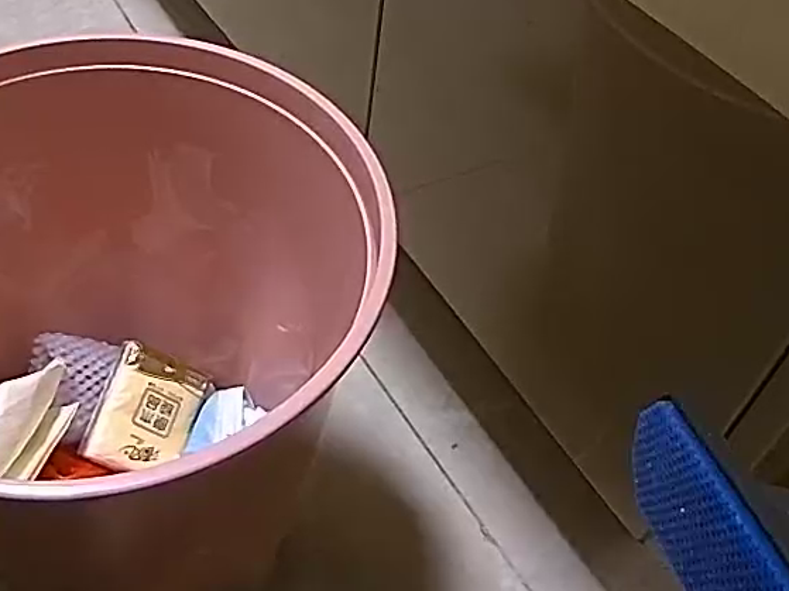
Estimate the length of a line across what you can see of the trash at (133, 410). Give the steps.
Real size ~ 5.2 cm
Endpoints: (103, 397), (189, 436)
Size in the image = sqrt((189 - 103)**2 + (436 - 397)**2) = 94 px
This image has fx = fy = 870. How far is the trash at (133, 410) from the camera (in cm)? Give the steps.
Depth = focal length * real size / size in the image = 870 * 5.2 / 94 = 48.1 cm
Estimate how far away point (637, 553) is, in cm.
48.8
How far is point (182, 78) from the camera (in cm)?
42.2
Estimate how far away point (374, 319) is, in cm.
29.3
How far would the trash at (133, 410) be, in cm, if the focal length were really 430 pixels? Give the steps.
Depth = focal length * real size / size in the image = 430 * 5.2 / 94 = 23.8 cm
